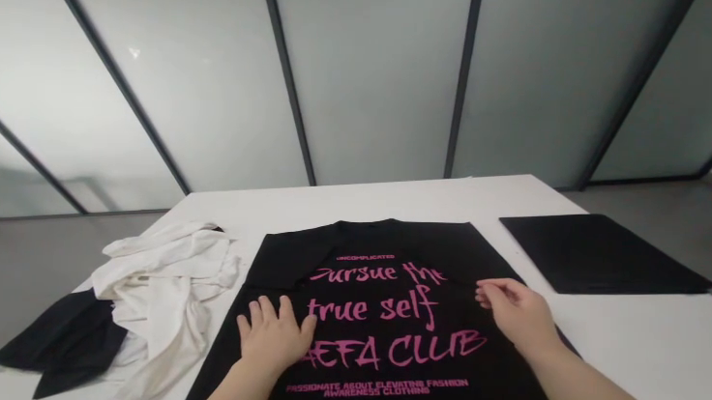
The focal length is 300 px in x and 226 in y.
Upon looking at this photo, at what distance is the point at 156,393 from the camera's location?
36.5cm

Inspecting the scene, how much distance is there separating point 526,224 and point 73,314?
1.03 meters

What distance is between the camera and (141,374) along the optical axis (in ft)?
1.21

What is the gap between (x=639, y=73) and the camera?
204.9 centimetres

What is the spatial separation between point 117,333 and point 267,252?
0.33 m

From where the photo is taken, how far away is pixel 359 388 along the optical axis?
36.4 cm

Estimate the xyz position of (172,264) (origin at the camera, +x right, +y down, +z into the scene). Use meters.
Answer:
(-0.407, 0.191, 0.632)

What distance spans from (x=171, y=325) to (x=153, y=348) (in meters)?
0.05

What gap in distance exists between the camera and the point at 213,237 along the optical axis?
0.74 m

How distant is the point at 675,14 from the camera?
70.95 inches

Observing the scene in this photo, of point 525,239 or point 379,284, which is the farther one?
point 525,239

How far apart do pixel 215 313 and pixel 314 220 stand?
1.296 feet

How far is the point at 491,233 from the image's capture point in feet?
2.39

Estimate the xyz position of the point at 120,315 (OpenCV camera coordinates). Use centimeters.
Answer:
(-43.0, 27.8, 49.7)

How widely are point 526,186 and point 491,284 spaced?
68.2cm

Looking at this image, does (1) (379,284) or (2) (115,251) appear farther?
(2) (115,251)

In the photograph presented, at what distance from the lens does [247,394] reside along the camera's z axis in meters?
0.32

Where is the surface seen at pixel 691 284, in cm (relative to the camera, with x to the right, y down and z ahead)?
(60.7, 20.6, 54.3)

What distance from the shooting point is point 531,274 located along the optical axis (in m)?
0.58

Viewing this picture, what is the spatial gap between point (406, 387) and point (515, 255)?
0.42m
